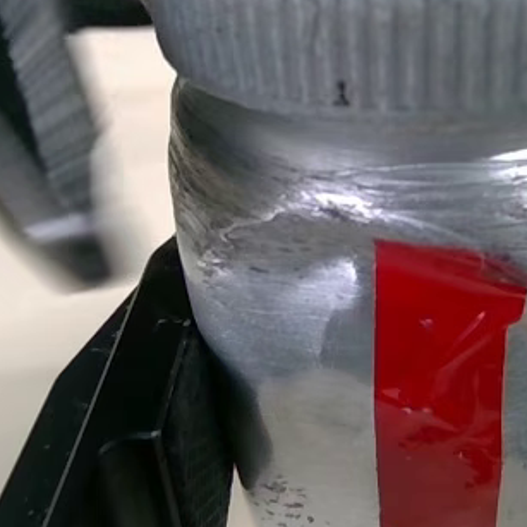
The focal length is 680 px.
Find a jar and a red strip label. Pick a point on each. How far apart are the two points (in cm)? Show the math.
Jar: pixel (399, 412), depth ≈ 5.9 cm
Red strip label: pixel (448, 304), depth ≈ 5.5 cm
Gap across the image ≈ 1.1 cm
Depth gap = 5.9 − 5.5 = 0.4 cm
Total distance = √(gap across the image² + depth gap²) = √(1.1² + 0.4²) = 1.2 cm
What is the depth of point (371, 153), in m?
0.052
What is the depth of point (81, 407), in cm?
6.0
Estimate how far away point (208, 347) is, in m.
0.067
